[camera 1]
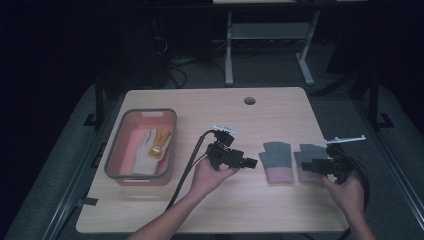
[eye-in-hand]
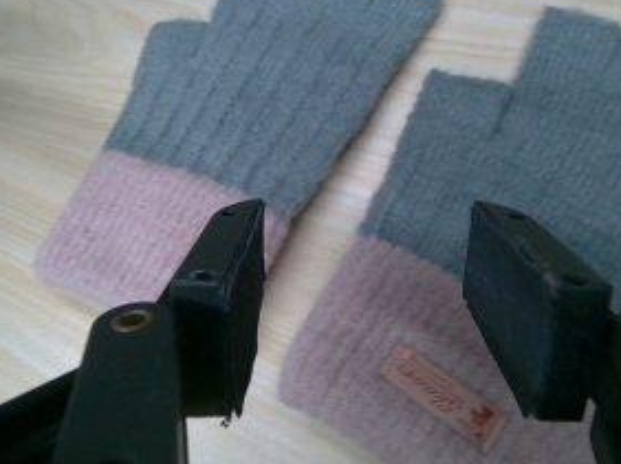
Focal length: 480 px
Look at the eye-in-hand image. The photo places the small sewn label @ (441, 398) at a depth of 12cm.
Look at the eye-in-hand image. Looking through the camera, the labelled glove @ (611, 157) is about 14cm away.
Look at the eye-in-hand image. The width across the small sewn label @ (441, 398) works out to 1cm.
